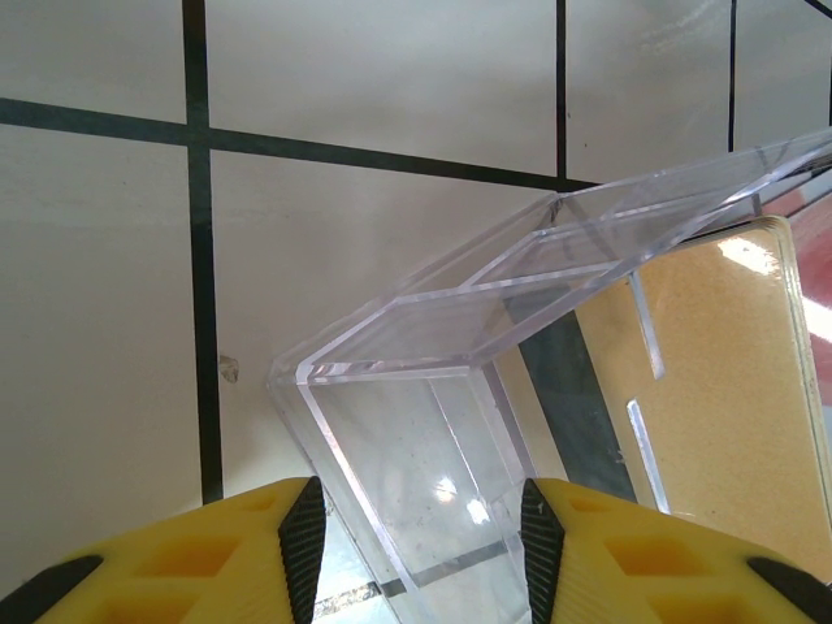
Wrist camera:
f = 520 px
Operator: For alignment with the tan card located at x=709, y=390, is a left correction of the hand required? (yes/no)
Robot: No.
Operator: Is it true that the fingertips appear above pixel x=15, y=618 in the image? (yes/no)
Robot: Yes.
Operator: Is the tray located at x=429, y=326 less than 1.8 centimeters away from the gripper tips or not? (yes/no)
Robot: No.
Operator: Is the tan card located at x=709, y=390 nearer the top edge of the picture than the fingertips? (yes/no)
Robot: Yes.
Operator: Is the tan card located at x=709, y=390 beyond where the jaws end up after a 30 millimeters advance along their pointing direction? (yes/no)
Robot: No.
